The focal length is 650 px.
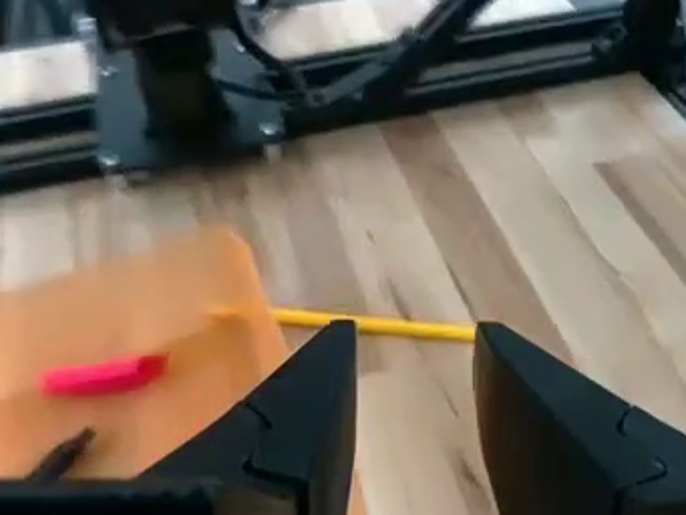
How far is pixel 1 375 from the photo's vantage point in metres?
0.35

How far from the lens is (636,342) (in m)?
0.35

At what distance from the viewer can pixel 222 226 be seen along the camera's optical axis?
42.1cm

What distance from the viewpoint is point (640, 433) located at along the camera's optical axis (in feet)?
0.22

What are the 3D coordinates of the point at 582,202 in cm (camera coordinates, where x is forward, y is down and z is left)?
(42.4, -3.7, -15.9)

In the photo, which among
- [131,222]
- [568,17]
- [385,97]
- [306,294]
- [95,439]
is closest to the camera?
[95,439]

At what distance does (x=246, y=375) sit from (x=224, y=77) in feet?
0.69

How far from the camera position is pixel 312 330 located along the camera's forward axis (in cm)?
36.8

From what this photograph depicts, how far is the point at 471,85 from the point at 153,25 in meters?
0.23

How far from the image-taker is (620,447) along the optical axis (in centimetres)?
6.5

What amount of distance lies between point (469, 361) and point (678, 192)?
20.0 centimetres

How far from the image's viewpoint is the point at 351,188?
0.44 metres

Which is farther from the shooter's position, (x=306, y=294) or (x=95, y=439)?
(x=306, y=294)

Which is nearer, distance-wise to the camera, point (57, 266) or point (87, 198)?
point (57, 266)

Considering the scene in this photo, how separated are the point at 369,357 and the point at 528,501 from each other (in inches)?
10.82

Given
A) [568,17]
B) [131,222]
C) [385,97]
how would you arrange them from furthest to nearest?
1. [568,17]
2. [385,97]
3. [131,222]

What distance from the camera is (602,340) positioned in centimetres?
35.6

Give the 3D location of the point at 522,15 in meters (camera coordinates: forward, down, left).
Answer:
(0.563, -0.214, -0.159)

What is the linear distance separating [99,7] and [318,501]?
14.80 inches

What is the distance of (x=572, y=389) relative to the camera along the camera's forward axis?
80 mm

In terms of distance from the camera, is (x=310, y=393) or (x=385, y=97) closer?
(x=310, y=393)

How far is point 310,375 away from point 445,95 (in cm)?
43.2

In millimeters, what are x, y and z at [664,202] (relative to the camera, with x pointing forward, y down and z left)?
(421, -37, -213)
